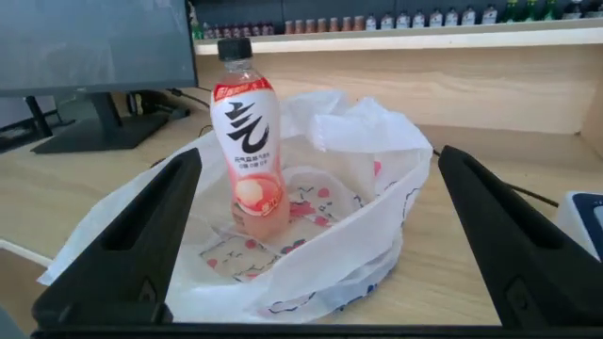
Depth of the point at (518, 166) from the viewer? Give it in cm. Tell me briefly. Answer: Looks like 42.5 centimeters.
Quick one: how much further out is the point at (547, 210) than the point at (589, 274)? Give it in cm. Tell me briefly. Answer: 27.5 centimeters farther.
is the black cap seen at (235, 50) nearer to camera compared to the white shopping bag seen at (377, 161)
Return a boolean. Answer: true
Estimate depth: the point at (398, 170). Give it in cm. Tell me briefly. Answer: 31.7 centimeters.
